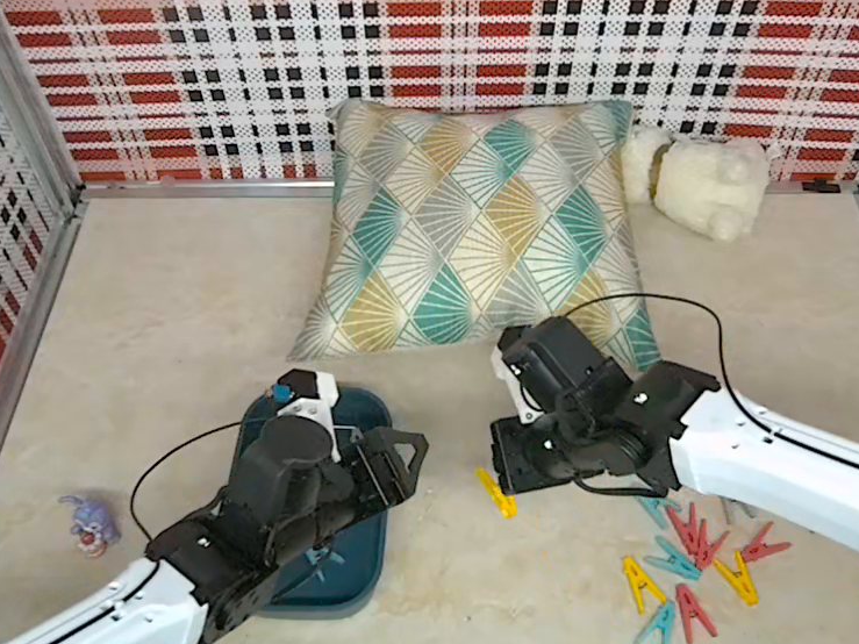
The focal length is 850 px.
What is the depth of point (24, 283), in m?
1.173
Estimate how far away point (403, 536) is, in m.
0.901
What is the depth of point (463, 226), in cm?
96.7
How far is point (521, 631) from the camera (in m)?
0.843
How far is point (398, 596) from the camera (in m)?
0.860
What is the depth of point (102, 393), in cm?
102.8
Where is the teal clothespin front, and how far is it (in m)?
(663, 620), 0.832 m
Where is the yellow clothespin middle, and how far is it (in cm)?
(641, 586), 85.8 cm
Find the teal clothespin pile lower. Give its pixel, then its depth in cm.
(670, 559), 88.1 cm
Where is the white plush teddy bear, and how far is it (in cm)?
(696, 190), 113.0 cm
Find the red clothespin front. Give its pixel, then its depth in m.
(692, 612), 0.842 m
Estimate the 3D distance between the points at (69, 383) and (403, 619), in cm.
50.4
